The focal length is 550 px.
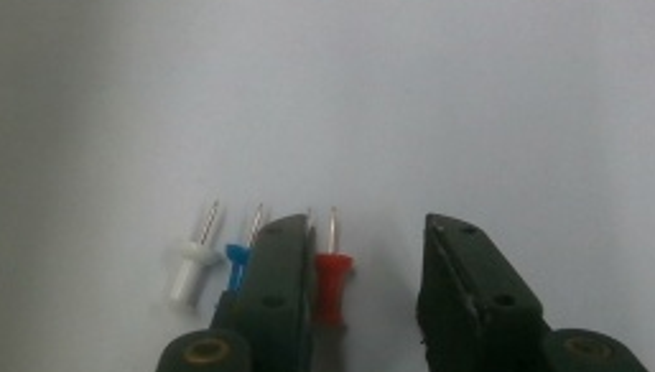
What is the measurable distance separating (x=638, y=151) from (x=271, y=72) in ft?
0.27

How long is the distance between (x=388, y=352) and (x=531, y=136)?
0.189 feet

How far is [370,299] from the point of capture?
108mm

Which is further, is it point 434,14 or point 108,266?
point 434,14

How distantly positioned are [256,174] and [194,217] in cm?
1.6

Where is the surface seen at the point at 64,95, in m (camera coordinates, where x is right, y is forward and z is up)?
(-0.058, 0.120, 0.020)

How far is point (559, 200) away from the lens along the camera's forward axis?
0.389ft

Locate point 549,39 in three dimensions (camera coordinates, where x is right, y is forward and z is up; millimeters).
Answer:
(52, 134, 34)

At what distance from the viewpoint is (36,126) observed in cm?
11.7

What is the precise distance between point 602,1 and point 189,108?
0.335 feet

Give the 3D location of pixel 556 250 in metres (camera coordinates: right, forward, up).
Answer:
(0.047, 0.114, -0.014)

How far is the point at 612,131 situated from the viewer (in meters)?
0.12

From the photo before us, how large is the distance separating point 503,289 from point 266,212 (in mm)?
55

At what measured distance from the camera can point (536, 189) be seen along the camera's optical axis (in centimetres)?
11.9

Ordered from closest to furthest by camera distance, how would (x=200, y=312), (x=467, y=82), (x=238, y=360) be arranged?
(x=238, y=360) < (x=200, y=312) < (x=467, y=82)

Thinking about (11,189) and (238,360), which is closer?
(238,360)

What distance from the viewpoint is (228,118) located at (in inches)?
4.76

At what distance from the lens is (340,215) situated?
114 mm

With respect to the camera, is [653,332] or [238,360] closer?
[238,360]

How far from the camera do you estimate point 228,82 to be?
124 millimetres

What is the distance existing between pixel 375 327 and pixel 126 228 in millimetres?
54

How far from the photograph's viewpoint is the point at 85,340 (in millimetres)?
102

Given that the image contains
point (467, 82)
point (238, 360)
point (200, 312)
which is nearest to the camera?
point (238, 360)
